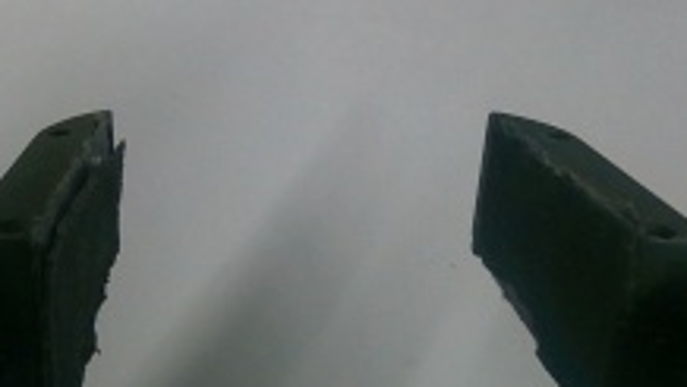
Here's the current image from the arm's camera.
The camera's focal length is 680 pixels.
the point at (335, 4) observed depth - 0.188 meters
far object the point at (360, 136) vs the point at (17, 193) - the point at (360, 136)
the point at (291, 313) range from camera - 0.148 meters
true distance the point at (291, 313) to the point at (360, 136) - 0.048 meters
lens-to-point at (408, 341) distance - 0.152 meters
the point at (376, 23) camera distance - 0.188 meters
